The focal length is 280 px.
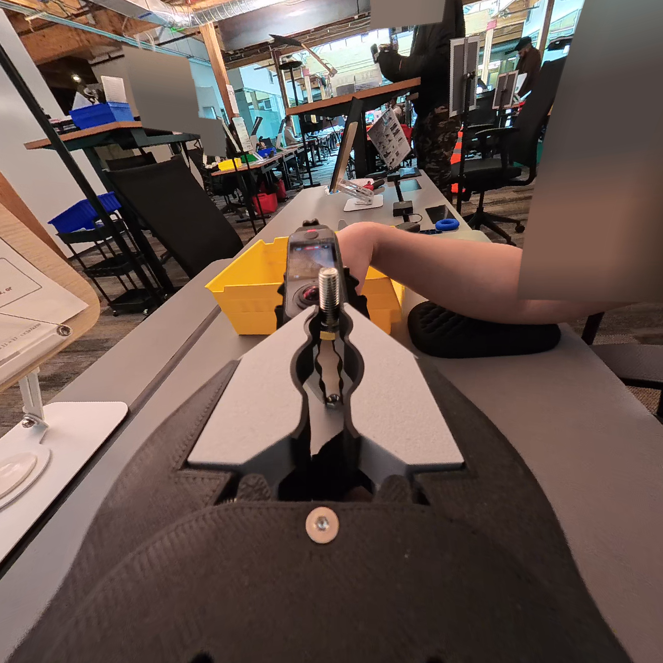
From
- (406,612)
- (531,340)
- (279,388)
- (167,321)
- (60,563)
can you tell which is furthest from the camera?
(167,321)

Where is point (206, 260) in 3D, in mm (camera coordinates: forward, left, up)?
(1006, 453, 257)

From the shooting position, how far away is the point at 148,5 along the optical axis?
3800 mm

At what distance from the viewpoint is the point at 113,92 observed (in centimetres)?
172.1

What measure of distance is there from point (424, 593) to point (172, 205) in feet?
3.835

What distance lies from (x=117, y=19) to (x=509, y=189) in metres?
6.681

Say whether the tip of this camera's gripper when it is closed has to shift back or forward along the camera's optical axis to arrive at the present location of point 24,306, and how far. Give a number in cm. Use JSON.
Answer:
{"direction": "forward", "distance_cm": 13.0}

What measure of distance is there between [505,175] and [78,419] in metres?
2.497

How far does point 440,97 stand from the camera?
68.10 inches

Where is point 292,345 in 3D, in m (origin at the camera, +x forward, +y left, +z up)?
(0.103, 0.014, -0.005)

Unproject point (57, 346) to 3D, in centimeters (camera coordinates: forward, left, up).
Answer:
(29.7, 29.3, -1.6)

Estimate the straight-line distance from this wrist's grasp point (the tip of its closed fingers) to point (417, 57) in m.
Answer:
2.122

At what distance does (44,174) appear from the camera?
150.55 inches

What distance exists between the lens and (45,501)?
0.939 feet

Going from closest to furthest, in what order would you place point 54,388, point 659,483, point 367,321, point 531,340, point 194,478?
point 194,478 < point 367,321 < point 659,483 < point 531,340 < point 54,388

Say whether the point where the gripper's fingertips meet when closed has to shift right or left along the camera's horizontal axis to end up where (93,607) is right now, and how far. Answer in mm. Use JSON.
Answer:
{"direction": "left", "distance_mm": 35}

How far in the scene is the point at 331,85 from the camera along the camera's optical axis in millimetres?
1606

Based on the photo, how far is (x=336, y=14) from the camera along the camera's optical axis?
4.583m

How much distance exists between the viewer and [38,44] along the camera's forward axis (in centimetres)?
452.2

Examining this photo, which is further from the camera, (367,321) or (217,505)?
(367,321)

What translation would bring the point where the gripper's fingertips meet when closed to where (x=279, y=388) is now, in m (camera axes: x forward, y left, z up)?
(-0.069, 0.015, -0.032)

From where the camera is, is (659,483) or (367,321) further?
(659,483)

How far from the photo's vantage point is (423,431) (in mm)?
71

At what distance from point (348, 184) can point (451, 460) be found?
1.391 m

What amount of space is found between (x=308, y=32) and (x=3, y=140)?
4960 millimetres

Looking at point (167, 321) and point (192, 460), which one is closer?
point (192, 460)

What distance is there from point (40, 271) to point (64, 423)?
20.7 cm
